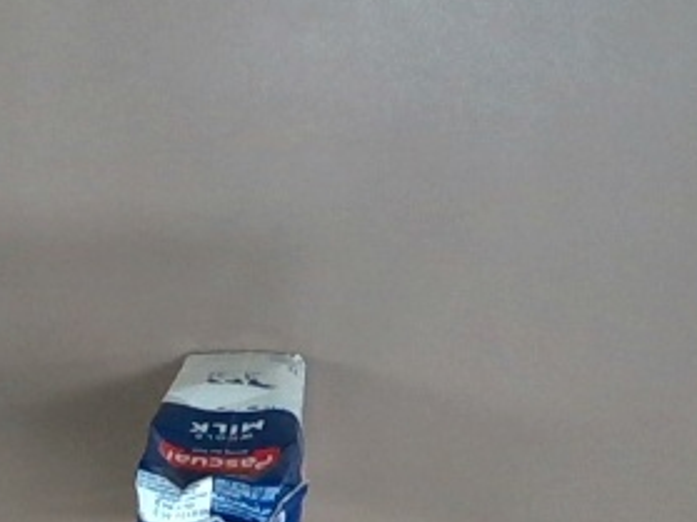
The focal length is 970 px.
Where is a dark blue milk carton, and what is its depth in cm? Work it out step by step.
Pixel: (218, 483)
Edges: (139, 474), (306, 487)
Size in the image = √((306 − 139)² + (487 − 474)²) = 168 px
Real size ≈ 7.5 cm
Depth = focal length × real size / size in the image = 970 × 7.5 / 168 = 43.3 cm
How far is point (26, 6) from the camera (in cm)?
56.1
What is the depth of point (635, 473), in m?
0.614
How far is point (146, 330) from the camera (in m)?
0.598
